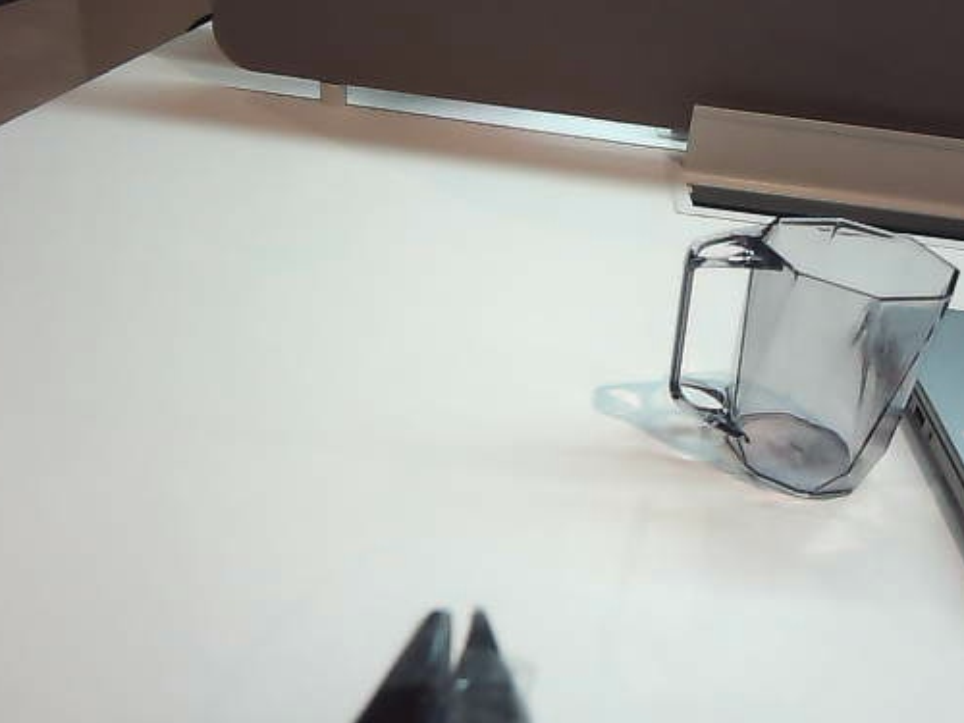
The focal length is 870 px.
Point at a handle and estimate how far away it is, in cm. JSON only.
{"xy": [752, 247], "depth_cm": 36.1}
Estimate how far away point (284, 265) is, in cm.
50.9
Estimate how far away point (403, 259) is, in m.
0.535
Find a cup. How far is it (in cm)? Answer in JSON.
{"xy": [847, 299], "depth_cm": 33.1}
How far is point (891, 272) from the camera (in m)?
0.378
